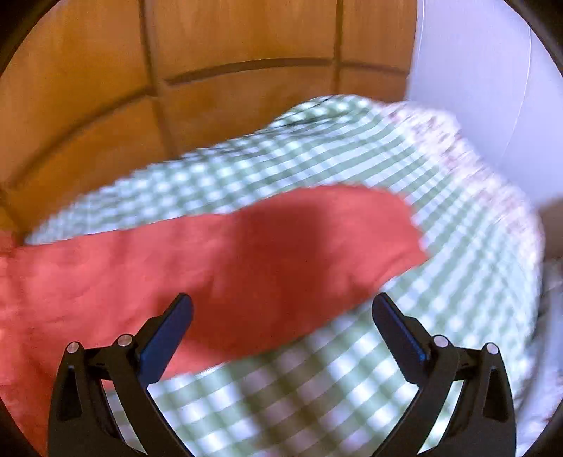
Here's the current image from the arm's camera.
estimated depth of the checked cover @ x=352, y=387: 5.5 in
true distance the point at x=327, y=352 to the checked cover @ x=352, y=387: 1.5 in
the point at x=327, y=352 observed depth: 6.3 in
the point at x=122, y=319 vs the point at x=463, y=268 closest: The point at x=122, y=319
distance from camera to the point at x=301, y=266: 7.6 in
farther one between the point at x=319, y=141 and the point at x=446, y=294: The point at x=319, y=141
real distance the point at x=319, y=141 to the point at x=122, y=319: 15.8 in
camera range to the point at x=376, y=161: 13.8 in
